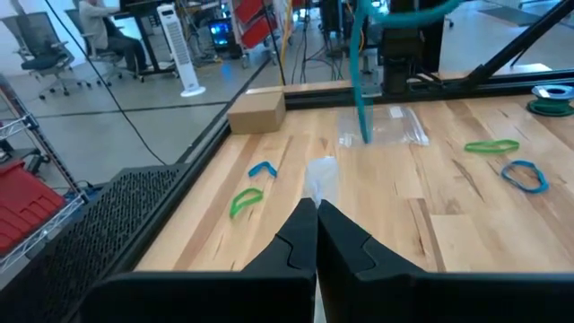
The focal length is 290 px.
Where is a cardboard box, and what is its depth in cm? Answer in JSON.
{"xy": [256, 113], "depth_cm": 60.1}
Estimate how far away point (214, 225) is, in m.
0.405
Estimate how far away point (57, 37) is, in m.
3.690
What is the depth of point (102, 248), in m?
0.612
